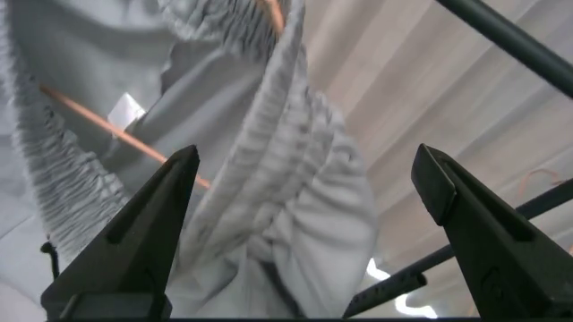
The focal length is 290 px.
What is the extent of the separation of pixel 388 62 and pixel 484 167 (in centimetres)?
50.6

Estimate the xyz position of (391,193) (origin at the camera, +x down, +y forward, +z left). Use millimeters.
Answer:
(138, 1223, -459)

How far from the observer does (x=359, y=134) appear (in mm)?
1190

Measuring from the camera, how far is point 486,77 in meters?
0.885

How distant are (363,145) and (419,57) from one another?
39.1cm

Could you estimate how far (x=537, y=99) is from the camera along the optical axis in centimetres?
85.3

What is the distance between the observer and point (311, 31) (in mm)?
1095

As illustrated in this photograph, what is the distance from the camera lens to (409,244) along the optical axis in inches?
51.51

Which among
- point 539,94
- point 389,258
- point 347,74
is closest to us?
point 539,94

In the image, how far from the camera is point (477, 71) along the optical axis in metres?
0.889

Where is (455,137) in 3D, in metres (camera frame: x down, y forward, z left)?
(-0.083, 1.008, -0.605)

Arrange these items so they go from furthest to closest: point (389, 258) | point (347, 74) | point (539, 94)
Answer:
point (389, 258) > point (347, 74) > point (539, 94)

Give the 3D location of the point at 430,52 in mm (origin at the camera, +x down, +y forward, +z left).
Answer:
(-353, 929, -476)

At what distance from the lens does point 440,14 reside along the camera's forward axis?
87.1 centimetres

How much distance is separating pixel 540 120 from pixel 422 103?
34.0 centimetres

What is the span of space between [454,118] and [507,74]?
0.625 ft

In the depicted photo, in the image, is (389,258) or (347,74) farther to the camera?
(389,258)

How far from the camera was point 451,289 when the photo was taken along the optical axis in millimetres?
1302

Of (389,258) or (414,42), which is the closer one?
(414,42)

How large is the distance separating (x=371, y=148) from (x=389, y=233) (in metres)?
0.431

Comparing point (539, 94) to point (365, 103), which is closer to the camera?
point (539, 94)

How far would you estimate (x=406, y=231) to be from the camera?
1290 mm

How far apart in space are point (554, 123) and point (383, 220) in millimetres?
690
